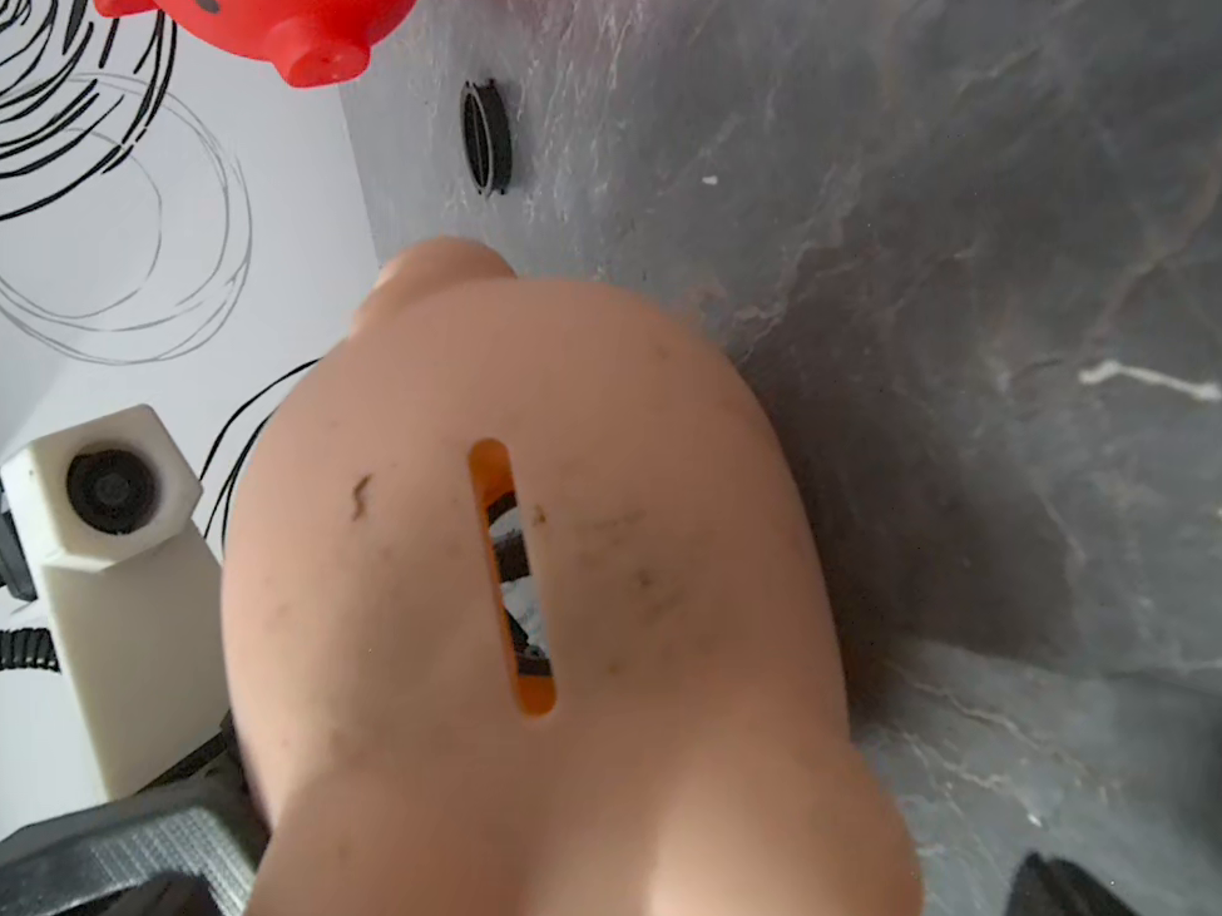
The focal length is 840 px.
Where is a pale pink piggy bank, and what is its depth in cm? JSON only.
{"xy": [609, 818], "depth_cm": 9.9}
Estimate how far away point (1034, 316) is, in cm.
10.1
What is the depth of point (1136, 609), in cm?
9.6
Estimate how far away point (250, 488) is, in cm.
11.7
